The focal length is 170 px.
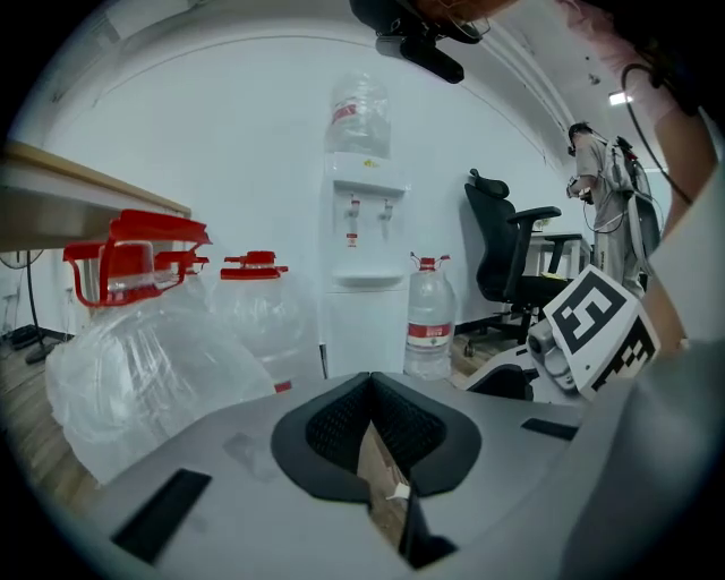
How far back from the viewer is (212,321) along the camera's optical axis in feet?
0.538

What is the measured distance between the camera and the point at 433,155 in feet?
2.637

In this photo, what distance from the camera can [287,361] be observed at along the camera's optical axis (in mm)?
299

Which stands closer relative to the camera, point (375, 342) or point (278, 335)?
point (278, 335)

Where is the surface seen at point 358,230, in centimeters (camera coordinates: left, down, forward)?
(2.0, -18.2, 50.8)

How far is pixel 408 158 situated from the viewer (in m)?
0.763

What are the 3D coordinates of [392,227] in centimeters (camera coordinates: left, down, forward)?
(-8.9, -20.4, 53.3)

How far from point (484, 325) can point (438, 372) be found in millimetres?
660

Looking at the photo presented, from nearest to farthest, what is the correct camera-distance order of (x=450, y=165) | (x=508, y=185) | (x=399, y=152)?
(x=399, y=152) → (x=450, y=165) → (x=508, y=185)

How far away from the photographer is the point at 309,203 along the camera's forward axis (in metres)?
0.660

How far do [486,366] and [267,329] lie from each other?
32.7 centimetres

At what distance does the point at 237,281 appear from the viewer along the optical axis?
0.253m

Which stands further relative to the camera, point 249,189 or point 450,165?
point 450,165

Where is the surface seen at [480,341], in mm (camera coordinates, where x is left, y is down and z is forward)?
(-604, 270, 778)

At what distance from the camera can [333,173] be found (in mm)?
432

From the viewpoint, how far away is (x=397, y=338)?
22.98 inches

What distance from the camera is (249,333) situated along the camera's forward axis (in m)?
0.258

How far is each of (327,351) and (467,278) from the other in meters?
0.950

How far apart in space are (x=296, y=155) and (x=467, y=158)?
106.3 cm

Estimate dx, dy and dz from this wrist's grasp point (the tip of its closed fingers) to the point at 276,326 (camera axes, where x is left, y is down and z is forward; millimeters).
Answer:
(167, 13, 177)

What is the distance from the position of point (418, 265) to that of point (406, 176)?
35.2 cm

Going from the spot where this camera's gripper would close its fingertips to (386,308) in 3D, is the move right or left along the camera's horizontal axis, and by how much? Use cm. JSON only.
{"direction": "right", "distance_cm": 6.2}

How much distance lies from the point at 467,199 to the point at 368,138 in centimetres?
76.9

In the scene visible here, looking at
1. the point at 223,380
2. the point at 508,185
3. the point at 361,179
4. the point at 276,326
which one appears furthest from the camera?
the point at 508,185

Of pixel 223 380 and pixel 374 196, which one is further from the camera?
pixel 374 196

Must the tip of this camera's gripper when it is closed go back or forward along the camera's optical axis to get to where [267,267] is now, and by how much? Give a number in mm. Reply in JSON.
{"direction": "forward", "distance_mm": 158}

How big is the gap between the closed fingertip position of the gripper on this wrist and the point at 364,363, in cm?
48.7
